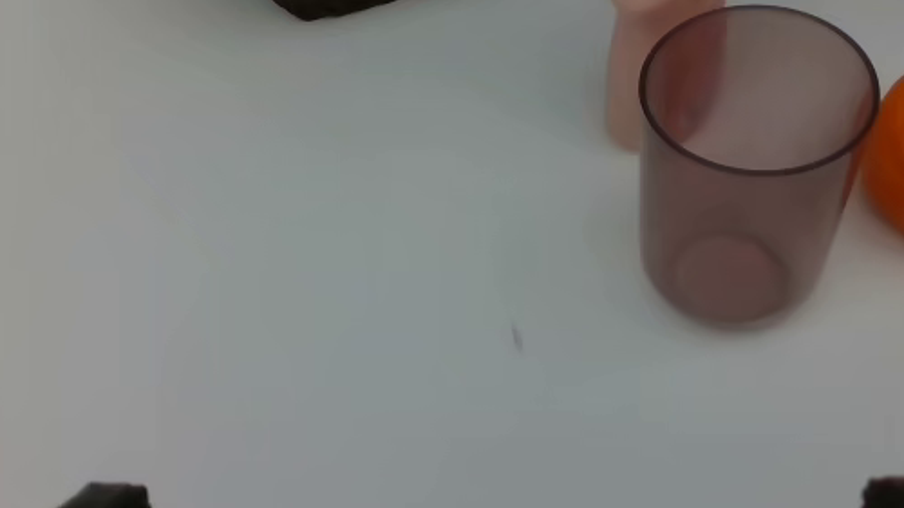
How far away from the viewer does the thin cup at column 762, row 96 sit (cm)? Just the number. 37.7
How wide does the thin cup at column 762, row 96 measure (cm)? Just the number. 6.5
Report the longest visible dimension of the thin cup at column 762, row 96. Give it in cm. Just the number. 10.9
